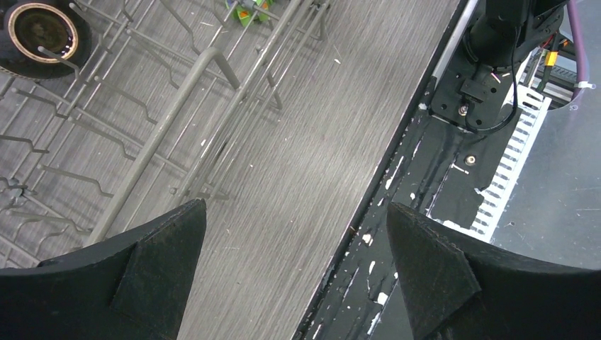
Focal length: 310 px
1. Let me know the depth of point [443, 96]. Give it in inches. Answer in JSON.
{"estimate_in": 13}
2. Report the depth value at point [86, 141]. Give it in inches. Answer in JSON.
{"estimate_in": 15}
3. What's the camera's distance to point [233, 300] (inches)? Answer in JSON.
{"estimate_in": 13}
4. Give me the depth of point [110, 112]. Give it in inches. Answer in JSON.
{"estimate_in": 15}
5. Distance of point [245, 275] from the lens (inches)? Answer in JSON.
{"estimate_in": 13}
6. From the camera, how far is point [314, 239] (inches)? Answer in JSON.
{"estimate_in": 13}
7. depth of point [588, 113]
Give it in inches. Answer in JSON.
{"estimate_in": 13}
